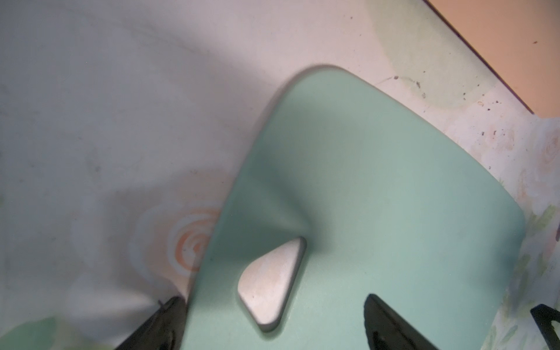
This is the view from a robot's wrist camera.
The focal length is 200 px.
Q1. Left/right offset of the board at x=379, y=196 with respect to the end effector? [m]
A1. right by 0.07 metres

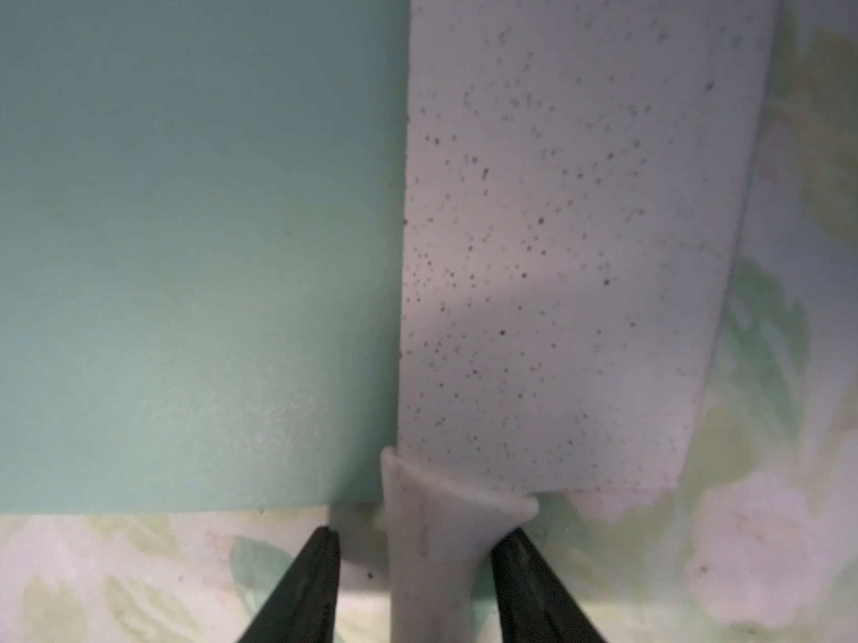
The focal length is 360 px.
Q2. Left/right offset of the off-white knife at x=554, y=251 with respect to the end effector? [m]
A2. right by 0.03 metres

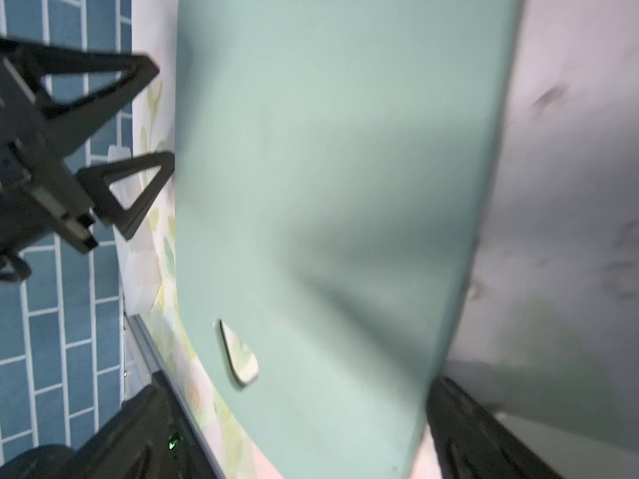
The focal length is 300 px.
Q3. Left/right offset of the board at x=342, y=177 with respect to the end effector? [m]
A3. right by 0.02 metres

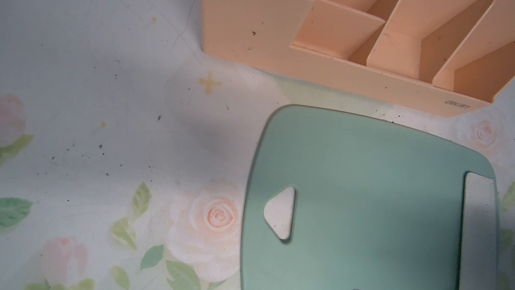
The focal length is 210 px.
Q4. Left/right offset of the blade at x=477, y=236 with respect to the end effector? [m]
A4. right by 0.30 metres

